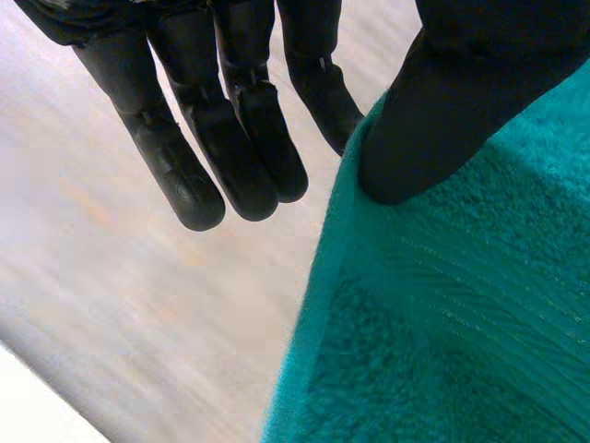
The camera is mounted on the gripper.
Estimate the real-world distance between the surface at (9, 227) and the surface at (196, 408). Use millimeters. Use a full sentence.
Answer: The 3D distance between the surface at (9, 227) and the surface at (196, 408) comes to 374 mm.
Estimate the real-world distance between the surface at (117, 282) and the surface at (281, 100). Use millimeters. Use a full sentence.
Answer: The 3D distance between the surface at (117, 282) and the surface at (281, 100) comes to 364 mm.
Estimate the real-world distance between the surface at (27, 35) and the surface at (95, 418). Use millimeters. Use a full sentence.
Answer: The 3D distance between the surface at (27, 35) and the surface at (95, 418) comes to 569 mm.
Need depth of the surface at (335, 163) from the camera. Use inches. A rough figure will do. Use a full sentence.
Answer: In this image, the depth of the surface at (335, 163) is roughly 22 in.
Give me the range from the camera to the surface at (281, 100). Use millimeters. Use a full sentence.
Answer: Relative to the camera, the surface at (281, 100) sits at a depth of 555 mm.
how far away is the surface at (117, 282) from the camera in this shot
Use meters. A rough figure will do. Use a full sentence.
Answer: The depth of the surface at (117, 282) is 0.52 m.
